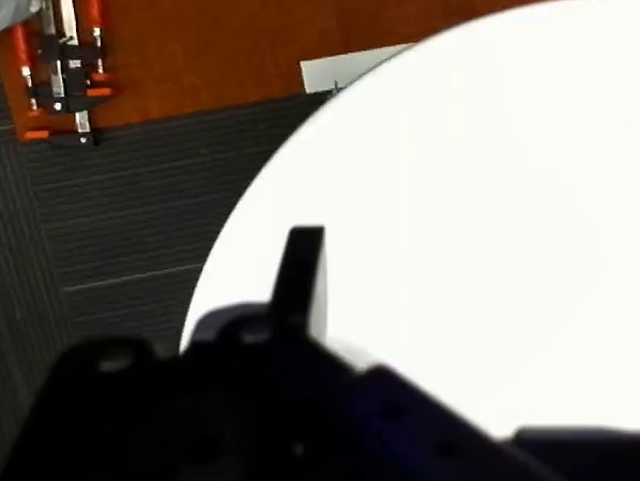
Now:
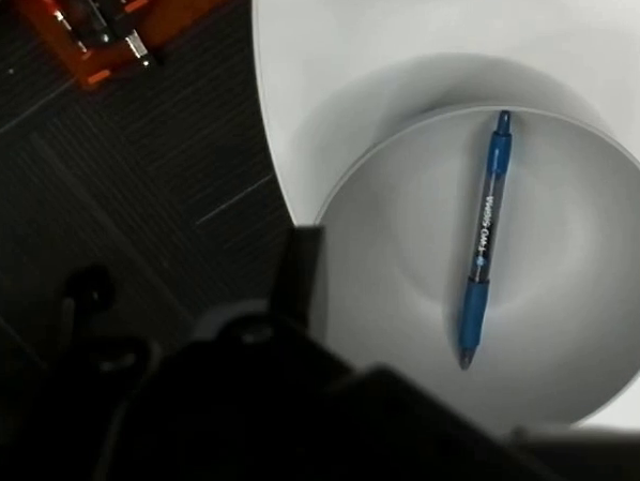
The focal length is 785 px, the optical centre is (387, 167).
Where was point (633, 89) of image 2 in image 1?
hidden
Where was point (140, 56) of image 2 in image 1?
[81, 131]
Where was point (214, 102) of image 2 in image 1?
[128, 193]
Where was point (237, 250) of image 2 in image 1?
[89, 326]
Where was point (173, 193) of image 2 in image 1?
[55, 255]
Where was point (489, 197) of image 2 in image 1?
hidden
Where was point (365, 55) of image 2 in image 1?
hidden
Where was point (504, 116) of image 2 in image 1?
hidden
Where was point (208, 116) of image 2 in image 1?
[117, 203]
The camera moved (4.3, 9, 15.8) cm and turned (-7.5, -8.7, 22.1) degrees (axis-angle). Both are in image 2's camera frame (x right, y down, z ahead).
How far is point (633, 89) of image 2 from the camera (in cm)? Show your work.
Same point in image 1: hidden, so can't triangulate
Estimated depth ≈ 39.2 cm
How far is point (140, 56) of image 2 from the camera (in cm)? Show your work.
Same point in image 1: (81, 131)
Lens distortion: small
With the camera's turn undone = (81, 131) rotated by (7.5, 8.7, -22.1) degrees = (197, 125)
Shift in y = 125 - 56 = 69 px
Pixels from centre = 125 - 167 = -42 px
Depth = (focal length × move down - pixels from centre × move ahead) / shift = (785 × 9 - (-42) × 15.8) / 69 = (7065 - (-663.6)) / 69 = 7728.6 / 69 = 112.0 cm
